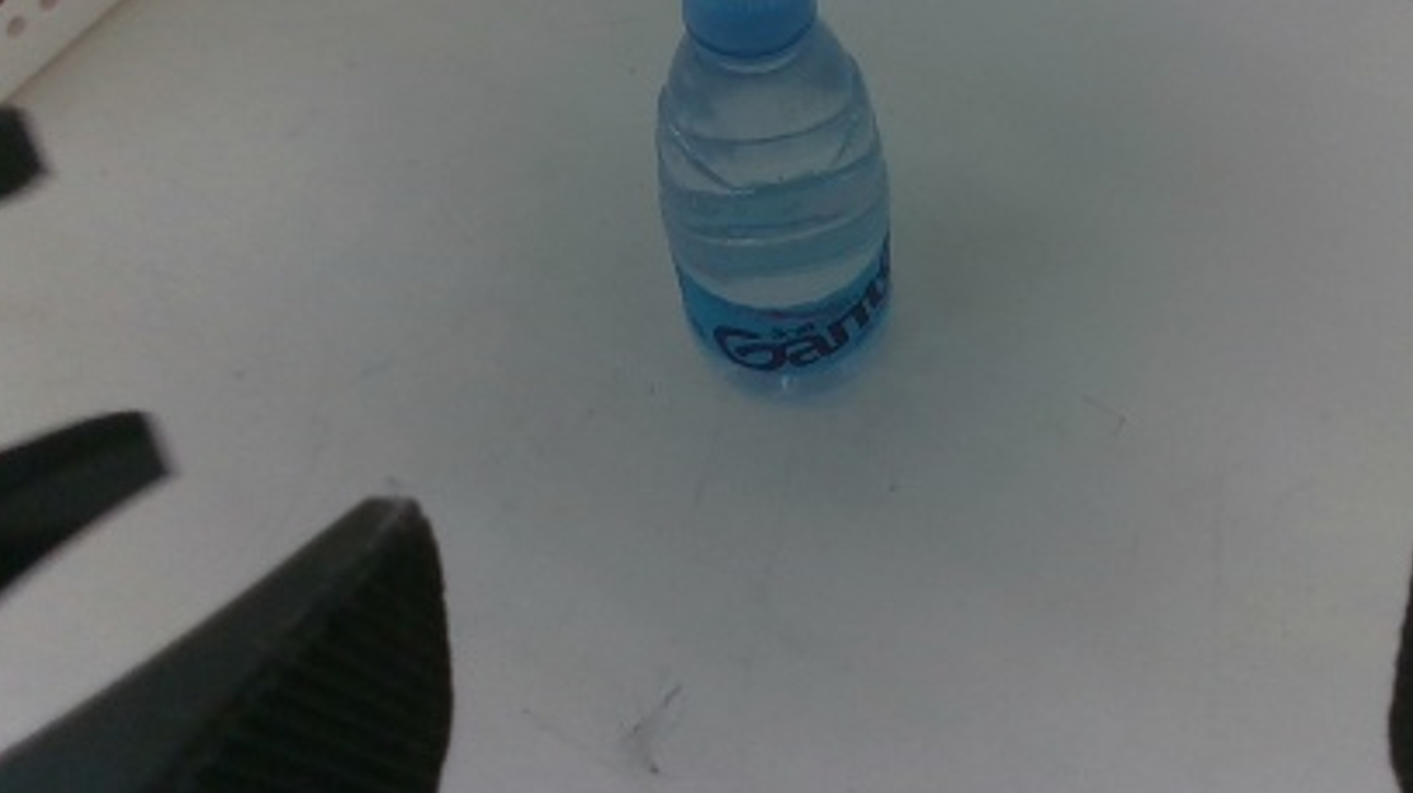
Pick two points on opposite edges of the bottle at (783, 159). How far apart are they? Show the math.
Actual size ~ 6.1 cm
Edge pixels: (659, 159), (881, 159)
Apparent size = 881 - 659 = 222 px
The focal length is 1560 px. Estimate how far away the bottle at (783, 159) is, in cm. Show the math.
Distance from the camera = focal length * actual size / apparent size = 1560 * 6.1 / 222 = 42.9 cm
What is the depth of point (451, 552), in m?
0.459
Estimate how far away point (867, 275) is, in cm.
45.7
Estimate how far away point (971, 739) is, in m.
0.424
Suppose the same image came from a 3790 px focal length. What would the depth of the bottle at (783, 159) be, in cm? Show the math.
Distance from the camera = focal length * actual size / apparent size = 3790 * 6.1 / 222 = 104.1 cm
